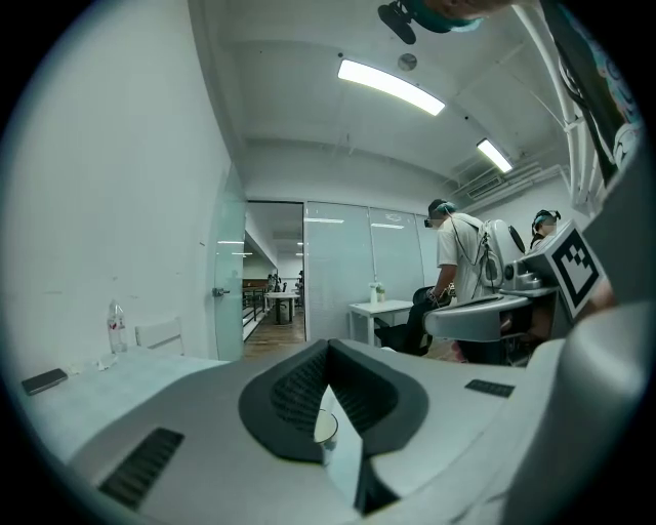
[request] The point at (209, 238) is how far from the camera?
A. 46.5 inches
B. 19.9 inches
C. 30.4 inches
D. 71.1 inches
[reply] A
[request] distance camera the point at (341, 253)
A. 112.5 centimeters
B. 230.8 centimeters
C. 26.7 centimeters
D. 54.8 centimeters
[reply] B
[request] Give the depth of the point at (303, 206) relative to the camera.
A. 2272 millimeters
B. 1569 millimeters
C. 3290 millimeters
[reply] A
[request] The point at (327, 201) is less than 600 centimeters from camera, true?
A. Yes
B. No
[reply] A
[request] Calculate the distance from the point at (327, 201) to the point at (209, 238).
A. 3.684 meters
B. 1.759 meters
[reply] B
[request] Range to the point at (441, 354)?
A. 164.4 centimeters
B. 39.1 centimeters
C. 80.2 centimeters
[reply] A
